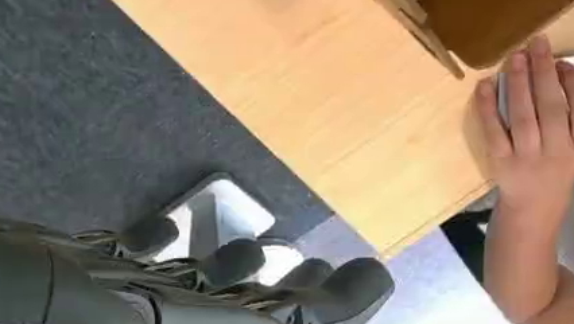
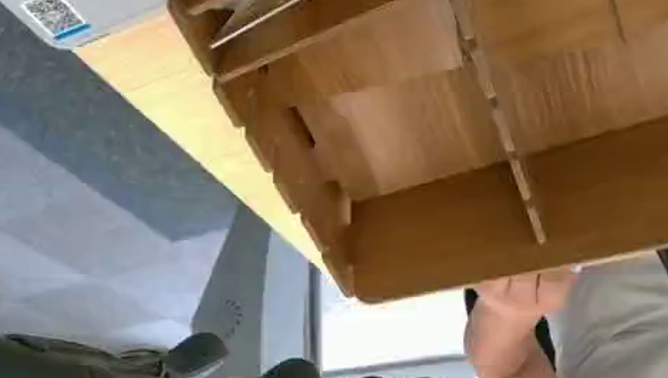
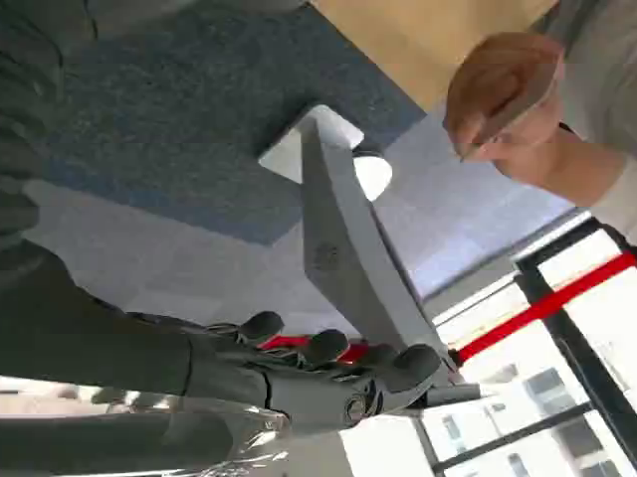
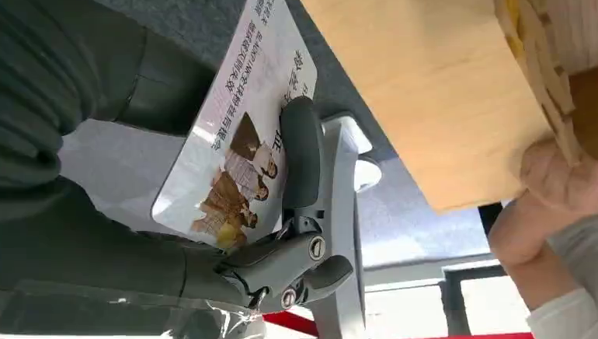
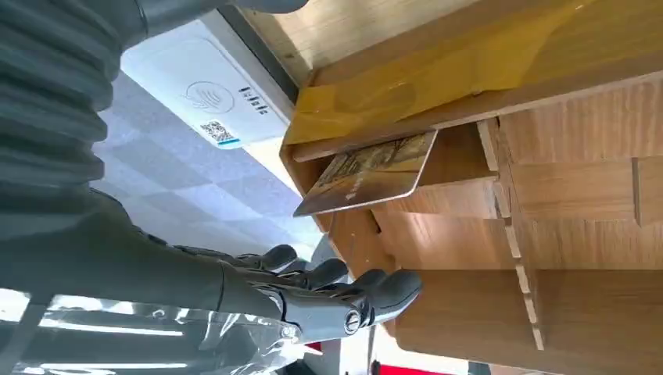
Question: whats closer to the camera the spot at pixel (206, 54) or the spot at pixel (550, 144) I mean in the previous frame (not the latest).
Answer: spot at pixel (550, 144)

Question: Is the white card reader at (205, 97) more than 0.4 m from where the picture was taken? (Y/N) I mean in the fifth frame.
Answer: N

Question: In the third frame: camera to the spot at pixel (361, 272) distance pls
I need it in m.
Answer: 1.18

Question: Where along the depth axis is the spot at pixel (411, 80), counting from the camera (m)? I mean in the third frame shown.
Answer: 0.51

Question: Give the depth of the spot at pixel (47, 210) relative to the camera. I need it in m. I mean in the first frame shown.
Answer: 1.34

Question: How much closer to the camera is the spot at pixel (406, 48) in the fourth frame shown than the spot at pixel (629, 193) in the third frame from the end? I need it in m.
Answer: 0.31

